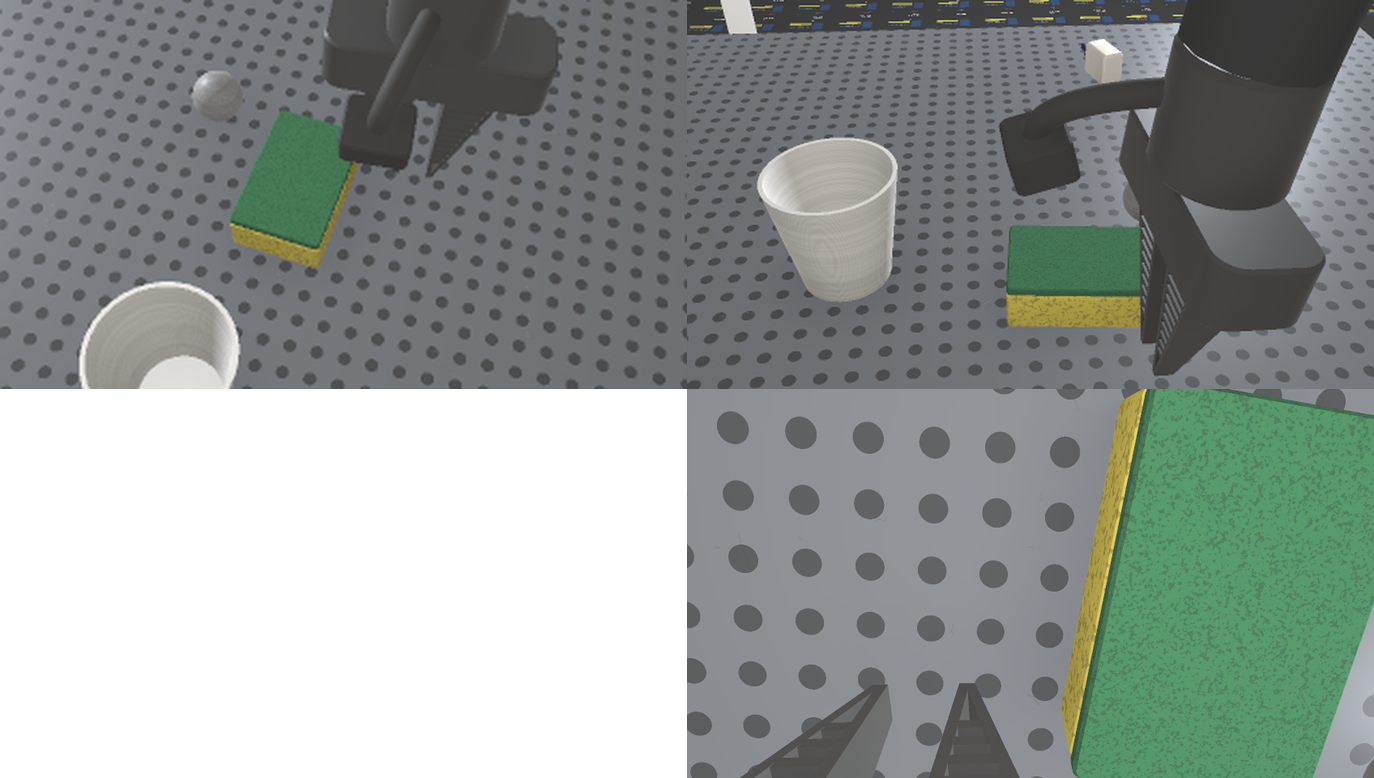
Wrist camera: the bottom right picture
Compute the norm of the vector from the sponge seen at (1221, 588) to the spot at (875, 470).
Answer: 10.2 centimeters
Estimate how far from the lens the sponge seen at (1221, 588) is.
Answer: 11.6 centimeters
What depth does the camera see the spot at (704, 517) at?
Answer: 14.3 centimeters
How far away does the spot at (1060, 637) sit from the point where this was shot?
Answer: 15.6 centimeters
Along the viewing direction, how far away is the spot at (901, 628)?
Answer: 15.4 centimeters
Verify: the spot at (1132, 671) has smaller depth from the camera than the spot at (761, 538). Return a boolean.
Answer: true
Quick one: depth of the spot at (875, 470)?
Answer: 14.1 centimeters
